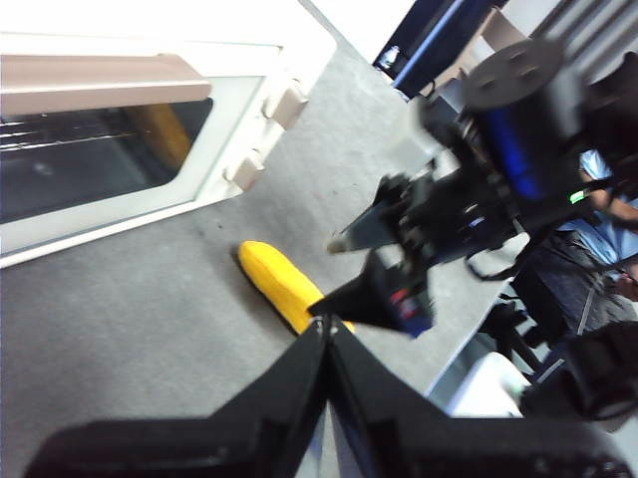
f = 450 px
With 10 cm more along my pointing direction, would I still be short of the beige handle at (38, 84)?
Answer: Nope.
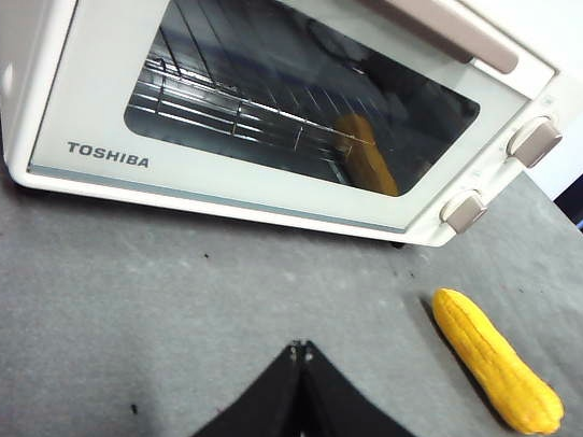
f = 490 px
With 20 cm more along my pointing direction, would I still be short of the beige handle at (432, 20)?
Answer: Nope.
